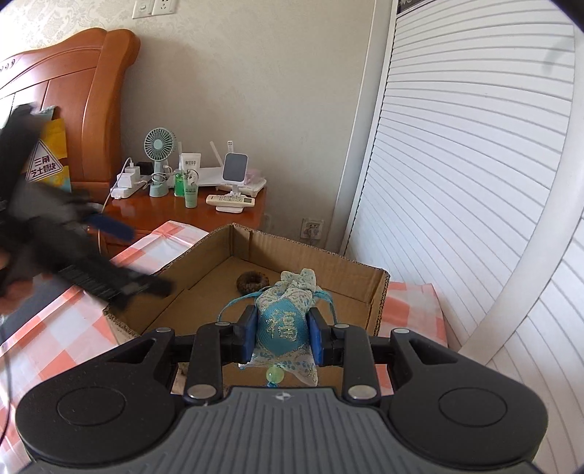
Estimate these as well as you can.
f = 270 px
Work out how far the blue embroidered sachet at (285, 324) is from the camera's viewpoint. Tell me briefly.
Looks like 12.7 centimeters.
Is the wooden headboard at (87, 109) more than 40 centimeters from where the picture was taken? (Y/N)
Y
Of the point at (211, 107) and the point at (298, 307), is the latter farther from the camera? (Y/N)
N
